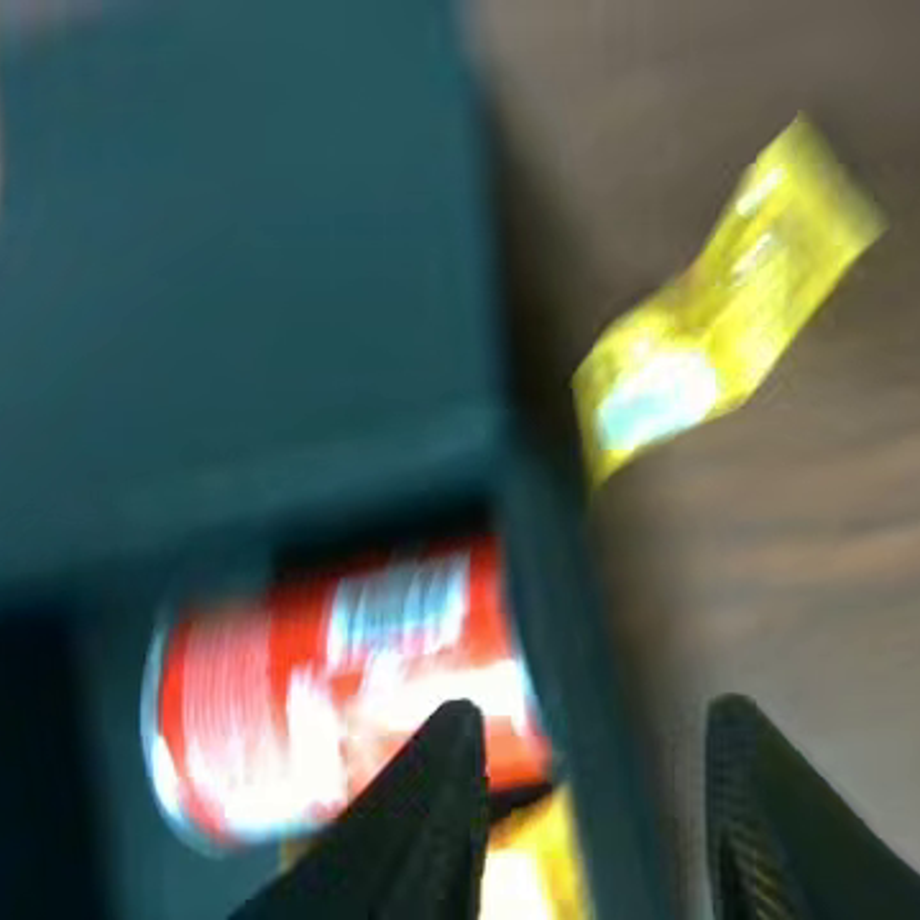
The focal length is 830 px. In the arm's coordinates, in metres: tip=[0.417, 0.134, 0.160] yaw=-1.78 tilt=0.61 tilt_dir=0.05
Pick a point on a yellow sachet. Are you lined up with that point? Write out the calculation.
Yellow sachet: at (734, 295)
Where the gripper would land if it went straight down: (686, 653)
Offset right in the picture ≈ 0.018 m
Offset up in the picture ≈ 0.106 m
Picture right, in the arm's axes = (cos(yaw), sin(yaw)) = (cos(-1.78), sin(-1.78)) = (-0.208, -0.978)
Picture up, in the arm's axes = (-sin(yaw), cos(yaw)) = (0.978, -0.208)
Move = offset right × picture right + offset up × picture up = 0.018 × (-0.208, -0.978) + 0.106 × (0.978, -0.208) = (0.100, -0.040) m
Target = tip + move = (0.417, 0.134) + (0.100, -0.040) = (0.517, 0.094) m
Distance to move = √(0.100² + (-0.040)²) = 0.108 m
Lined up (within 0.02 m)? 0.108 ≥ 0.02, so no
